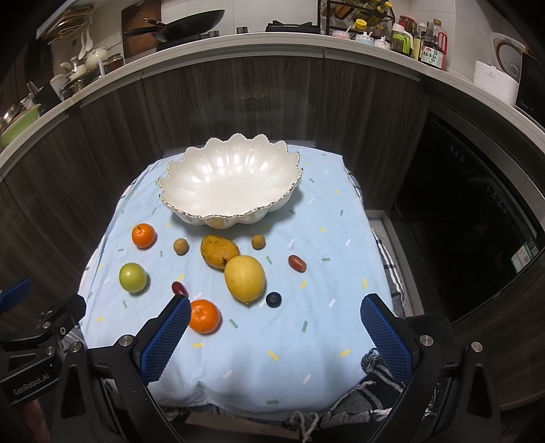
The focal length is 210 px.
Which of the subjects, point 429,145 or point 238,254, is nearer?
point 238,254

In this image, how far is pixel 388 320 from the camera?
0.078 meters

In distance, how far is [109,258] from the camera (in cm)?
31.4

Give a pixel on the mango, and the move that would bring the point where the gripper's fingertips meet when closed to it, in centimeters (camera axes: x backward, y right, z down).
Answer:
(220, 251), offset (-16.5, -8.1, -1.2)

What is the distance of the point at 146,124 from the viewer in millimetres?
578

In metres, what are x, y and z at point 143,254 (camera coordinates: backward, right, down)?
(-0.325, -0.238, 0.036)

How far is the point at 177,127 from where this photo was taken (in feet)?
2.005

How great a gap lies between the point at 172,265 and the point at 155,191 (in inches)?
9.08

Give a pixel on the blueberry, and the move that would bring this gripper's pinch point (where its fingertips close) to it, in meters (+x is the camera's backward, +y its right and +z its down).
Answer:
[273,299], offset (-0.141, -0.004, 0.050)

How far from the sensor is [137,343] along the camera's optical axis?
2.40 inches

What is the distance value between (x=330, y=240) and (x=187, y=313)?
0.924ft

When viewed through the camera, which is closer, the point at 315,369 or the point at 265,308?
the point at 315,369

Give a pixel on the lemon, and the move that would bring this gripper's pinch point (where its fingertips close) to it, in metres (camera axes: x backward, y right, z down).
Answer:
(244, 278), offset (-0.124, -0.039, 0.018)

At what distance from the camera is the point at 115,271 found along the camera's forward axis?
296 millimetres

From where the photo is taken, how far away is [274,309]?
27.0 centimetres

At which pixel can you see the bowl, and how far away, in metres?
(232,184), 0.440 metres

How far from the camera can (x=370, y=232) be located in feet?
1.125

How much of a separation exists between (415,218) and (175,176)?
2.734 ft

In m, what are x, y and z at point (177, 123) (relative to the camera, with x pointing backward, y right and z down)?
(-0.601, -0.342, -0.385)

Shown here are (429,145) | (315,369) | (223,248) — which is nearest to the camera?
(315,369)

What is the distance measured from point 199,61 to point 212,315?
0.668m
